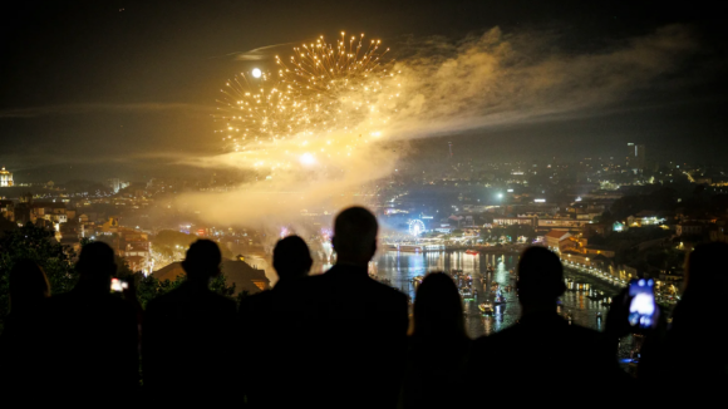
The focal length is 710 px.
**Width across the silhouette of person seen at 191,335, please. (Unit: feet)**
For the silhouette of person seen at 191,335, the width is 1.5 ft.

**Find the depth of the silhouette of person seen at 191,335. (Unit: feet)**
The distance from the camera to the silhouette of person seen at 191,335 comes out to 11.6 ft.

